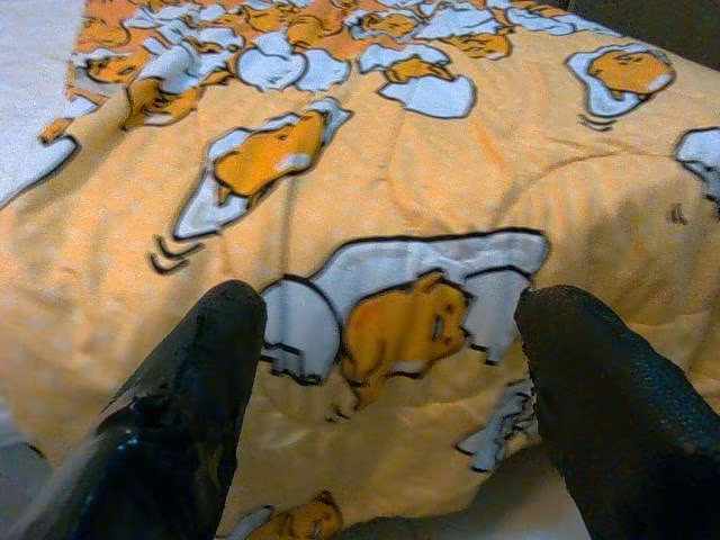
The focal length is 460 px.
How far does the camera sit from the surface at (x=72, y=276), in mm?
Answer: roughly 366 mm
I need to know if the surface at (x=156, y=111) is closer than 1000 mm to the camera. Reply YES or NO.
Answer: YES
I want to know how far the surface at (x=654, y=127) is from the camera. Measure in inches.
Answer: roughly 21.7 in
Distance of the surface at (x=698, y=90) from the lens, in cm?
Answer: roughly 62.1 cm
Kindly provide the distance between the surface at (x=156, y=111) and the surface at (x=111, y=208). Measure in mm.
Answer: roughly 184 mm
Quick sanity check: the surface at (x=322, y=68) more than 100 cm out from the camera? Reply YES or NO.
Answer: NO
